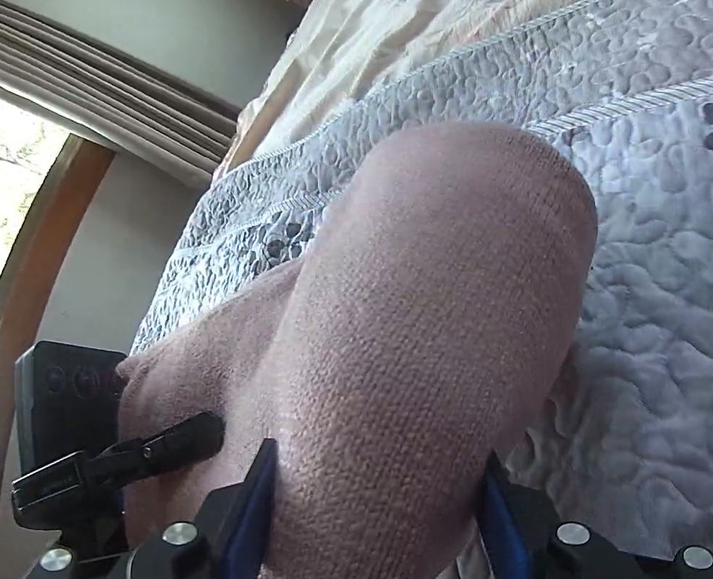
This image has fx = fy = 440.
Input: For this image, determine the depth of pixel x=328, y=143. Use cm. Just the number.
Output: 54.1
Input: How far is pixel x=76, y=208 from where the picture was taken, in cm? Just the number.
Output: 127.3
Input: Is the camera more than 6.2 cm away from pixel x=527, y=177?
Output: yep
Input: What's the depth to pixel x=278, y=400, in cm? Just the number.
Output: 12.1
Input: Can you tell me whether pixel x=247, y=536 or pixel x=345, y=108 is closer to the camera?
Output: pixel x=247, y=536
Input: What's the z-distance of pixel x=450, y=435 from the camera, in cm? Just the number.
Output: 10.0
